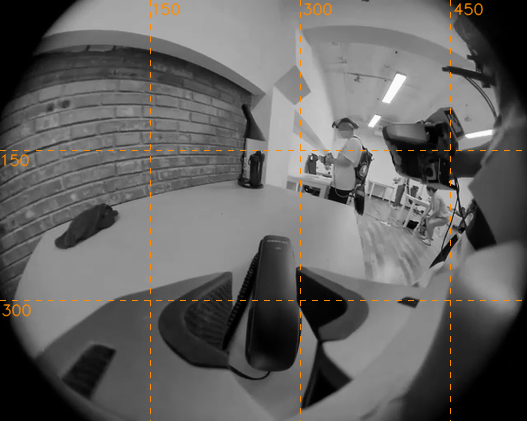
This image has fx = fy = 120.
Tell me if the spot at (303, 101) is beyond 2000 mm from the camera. No.
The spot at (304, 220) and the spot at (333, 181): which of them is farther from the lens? The spot at (333, 181).
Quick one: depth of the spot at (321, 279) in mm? 67 mm.
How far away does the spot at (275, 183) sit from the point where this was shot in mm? 1065 mm.
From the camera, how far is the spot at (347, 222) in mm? 418 mm.
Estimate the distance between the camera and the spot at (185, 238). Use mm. 266 mm.
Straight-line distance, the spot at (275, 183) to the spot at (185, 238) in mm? 901 mm.
